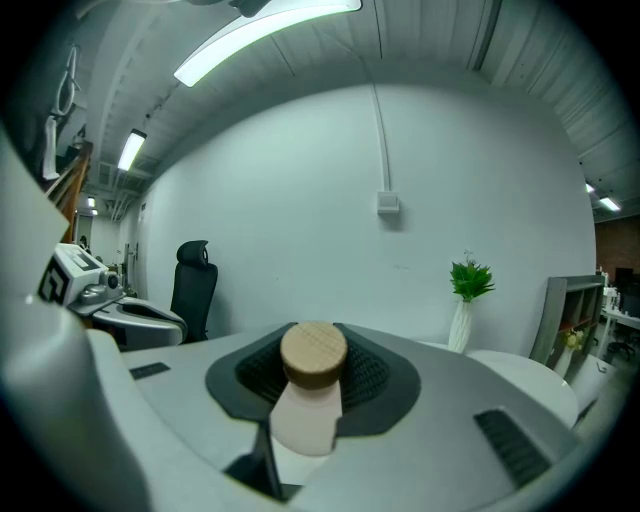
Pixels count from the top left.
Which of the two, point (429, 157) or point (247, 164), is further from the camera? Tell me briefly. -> My answer is point (247, 164).
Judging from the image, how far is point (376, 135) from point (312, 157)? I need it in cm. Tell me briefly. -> I get 34.5 centimeters.
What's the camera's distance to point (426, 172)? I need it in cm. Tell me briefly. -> It's roughly 54.3 centimeters from the lens.
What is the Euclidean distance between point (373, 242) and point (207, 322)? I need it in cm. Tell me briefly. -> I get 128.2 centimeters.
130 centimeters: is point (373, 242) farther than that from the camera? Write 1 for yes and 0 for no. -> 0
